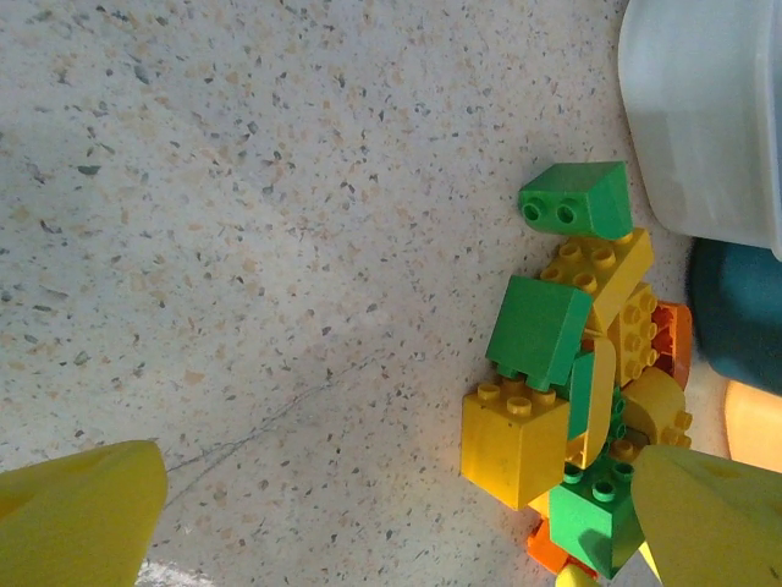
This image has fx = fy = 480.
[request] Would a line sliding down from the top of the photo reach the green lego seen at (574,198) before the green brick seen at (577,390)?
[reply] yes
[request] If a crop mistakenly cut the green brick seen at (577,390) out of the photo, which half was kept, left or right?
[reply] left
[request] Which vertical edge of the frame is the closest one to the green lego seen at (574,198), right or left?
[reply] right
